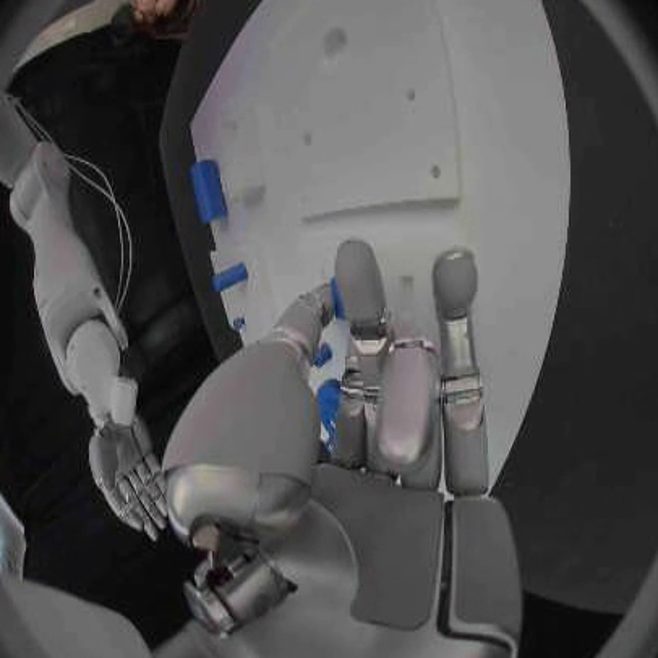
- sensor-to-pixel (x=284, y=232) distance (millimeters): 179
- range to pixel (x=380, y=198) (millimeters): 105
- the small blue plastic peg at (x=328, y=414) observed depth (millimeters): 200
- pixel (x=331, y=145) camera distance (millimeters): 112
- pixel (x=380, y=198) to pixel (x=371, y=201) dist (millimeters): 5
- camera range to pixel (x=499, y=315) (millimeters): 90
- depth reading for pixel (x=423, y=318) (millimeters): 114
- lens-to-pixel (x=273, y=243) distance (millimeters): 194
